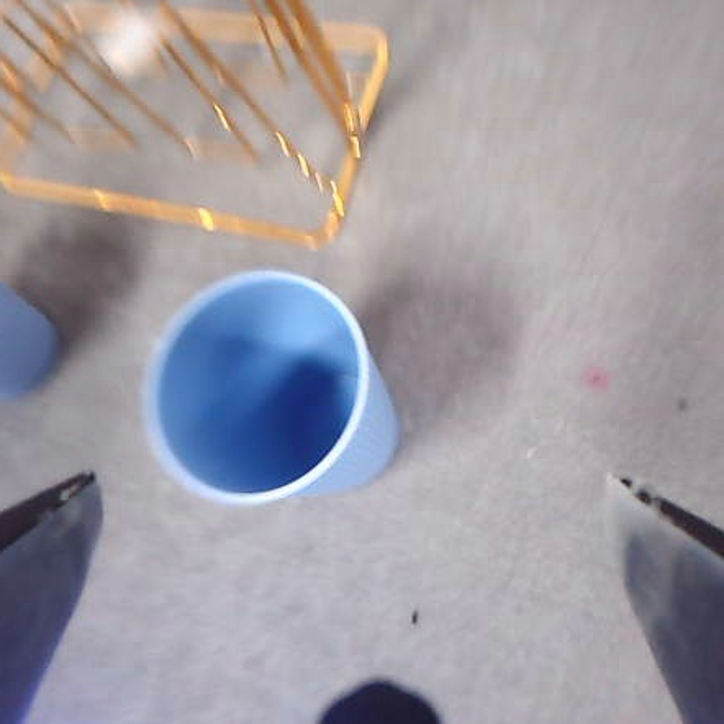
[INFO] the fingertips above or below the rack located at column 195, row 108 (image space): below
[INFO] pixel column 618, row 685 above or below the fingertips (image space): below
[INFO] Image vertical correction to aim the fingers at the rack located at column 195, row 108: up
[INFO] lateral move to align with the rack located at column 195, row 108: 10 centimetres left
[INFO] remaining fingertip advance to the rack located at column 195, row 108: 35 centimetres
